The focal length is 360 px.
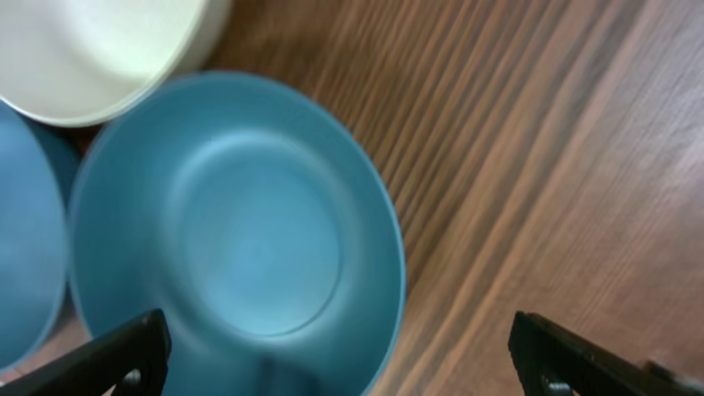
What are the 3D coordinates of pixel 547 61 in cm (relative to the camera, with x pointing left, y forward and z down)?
(-10.3, 18.4, -7.1)

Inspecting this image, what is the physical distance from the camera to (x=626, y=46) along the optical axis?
175 mm

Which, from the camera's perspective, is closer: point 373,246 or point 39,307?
point 373,246

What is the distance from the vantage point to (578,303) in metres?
0.188

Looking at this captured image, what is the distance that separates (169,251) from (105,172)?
6.6cm

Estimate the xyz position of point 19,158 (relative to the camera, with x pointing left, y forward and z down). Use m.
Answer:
(0.266, 0.285, -0.030)

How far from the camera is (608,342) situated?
0.609 feet

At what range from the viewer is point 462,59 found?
7.65 inches

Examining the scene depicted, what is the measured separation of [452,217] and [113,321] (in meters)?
0.214

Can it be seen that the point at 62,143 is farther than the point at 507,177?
Yes

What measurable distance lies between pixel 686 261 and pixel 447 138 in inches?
5.18

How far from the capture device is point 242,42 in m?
0.227

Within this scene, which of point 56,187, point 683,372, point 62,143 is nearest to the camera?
point 683,372

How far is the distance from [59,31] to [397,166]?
265 mm

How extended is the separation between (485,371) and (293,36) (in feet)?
0.748

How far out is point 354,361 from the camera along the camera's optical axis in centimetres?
20.1

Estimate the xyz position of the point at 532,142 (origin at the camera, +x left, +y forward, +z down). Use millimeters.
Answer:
(-98, 188, -29)

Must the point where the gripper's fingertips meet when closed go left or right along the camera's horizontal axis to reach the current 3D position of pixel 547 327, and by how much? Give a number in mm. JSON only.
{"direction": "right", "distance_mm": 46}

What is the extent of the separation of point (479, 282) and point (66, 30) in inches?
13.11

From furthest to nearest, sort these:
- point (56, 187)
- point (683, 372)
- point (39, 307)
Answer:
point (39, 307) > point (56, 187) > point (683, 372)

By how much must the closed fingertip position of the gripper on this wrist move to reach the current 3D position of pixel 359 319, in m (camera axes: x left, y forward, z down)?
(-0.006, 0.113, 0.037)

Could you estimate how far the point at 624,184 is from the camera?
0.179m

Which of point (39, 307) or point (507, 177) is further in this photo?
point (39, 307)

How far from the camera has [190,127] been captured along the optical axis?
0.708 ft

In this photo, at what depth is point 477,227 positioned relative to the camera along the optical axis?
0.198 m

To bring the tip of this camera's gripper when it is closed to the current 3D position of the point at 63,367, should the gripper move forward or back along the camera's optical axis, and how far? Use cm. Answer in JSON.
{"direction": "back", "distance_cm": 3.3}

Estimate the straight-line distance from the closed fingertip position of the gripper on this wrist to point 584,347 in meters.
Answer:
0.053
